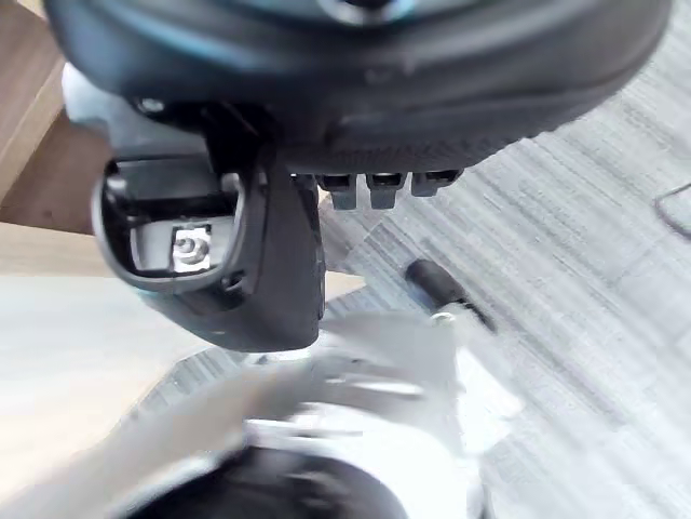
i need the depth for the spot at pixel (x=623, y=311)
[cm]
Roughly 55.6cm.
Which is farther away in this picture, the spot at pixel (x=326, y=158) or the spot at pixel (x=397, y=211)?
The spot at pixel (x=397, y=211).
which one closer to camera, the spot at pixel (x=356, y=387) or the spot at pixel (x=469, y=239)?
The spot at pixel (x=356, y=387).
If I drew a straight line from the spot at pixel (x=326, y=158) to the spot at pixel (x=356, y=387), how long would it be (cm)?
Roughly 7.5cm.
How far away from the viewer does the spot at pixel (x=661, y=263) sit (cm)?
Roughly 54.6cm.
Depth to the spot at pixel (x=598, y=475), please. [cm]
Roughly 55.8cm.
